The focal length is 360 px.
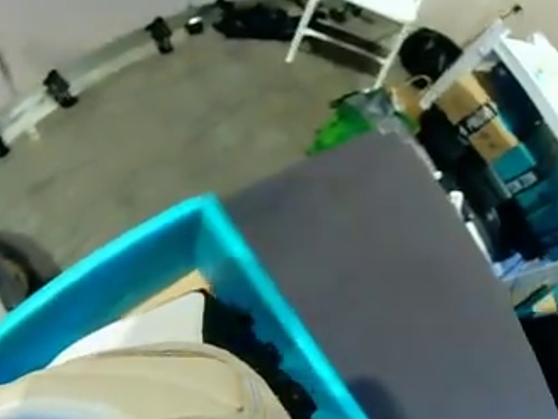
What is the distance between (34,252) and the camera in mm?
1000

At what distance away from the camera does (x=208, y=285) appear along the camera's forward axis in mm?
312

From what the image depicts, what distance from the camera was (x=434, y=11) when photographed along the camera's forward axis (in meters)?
1.670

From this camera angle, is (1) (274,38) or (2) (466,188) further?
(1) (274,38)

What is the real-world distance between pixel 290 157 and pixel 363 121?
336 mm

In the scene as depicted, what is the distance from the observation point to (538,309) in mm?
1275

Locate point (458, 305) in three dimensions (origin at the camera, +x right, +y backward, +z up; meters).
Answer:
(0.216, -0.381, -0.108)

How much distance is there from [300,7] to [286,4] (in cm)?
7.8

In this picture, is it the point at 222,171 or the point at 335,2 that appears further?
the point at 335,2

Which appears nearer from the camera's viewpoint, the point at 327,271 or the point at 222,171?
the point at 327,271

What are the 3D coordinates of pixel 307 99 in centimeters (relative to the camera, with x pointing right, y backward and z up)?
(11.1, -149.5, 47.8)

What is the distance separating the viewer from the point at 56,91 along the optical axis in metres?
1.156

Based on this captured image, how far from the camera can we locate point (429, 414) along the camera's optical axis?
12.42 inches

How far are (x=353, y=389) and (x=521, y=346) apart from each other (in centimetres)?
27.0

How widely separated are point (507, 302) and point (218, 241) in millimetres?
410

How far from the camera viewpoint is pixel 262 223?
36.5cm

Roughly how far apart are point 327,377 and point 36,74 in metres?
1.498

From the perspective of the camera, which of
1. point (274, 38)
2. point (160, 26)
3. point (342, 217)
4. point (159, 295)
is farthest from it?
point (274, 38)

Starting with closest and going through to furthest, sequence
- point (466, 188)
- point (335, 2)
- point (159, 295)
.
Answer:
point (159, 295) → point (466, 188) → point (335, 2)

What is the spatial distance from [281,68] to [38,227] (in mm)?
1173

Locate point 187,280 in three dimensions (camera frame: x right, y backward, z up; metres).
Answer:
(-0.083, -0.312, -0.061)

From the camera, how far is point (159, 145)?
1249 millimetres

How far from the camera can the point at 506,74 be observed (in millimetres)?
950
